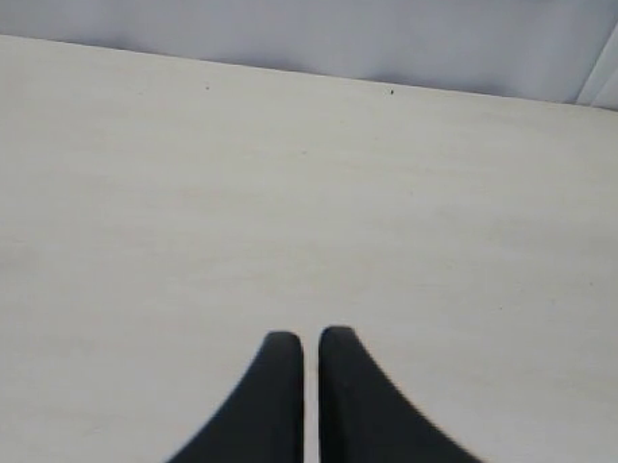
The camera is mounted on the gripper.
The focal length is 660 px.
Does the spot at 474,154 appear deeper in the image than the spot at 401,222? Yes.
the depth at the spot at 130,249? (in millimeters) 418 mm.
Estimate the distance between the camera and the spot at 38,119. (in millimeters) 530 mm.
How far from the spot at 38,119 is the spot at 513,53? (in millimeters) 459 mm.
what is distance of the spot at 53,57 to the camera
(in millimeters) 625 mm.
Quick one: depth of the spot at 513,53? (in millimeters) 682 mm.
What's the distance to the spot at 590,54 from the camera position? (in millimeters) 683 mm.
